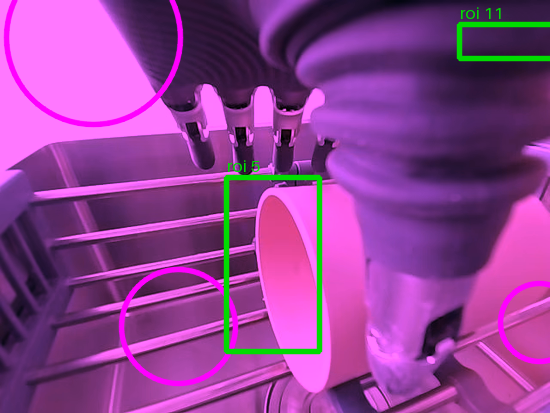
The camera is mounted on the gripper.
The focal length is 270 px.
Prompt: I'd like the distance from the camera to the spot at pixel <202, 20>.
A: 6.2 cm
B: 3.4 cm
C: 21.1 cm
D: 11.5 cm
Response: A

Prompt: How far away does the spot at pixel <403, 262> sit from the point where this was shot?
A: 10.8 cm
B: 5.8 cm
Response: B

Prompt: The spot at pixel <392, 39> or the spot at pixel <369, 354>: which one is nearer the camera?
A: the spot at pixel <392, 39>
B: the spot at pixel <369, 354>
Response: A

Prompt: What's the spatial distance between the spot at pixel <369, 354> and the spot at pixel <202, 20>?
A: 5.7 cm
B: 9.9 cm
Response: B

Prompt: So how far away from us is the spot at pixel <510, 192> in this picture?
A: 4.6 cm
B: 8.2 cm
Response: A

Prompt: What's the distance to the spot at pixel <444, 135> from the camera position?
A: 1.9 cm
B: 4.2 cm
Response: B

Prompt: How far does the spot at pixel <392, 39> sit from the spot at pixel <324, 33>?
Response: 1.3 cm.

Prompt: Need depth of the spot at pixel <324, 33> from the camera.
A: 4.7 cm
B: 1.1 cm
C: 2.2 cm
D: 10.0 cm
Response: A

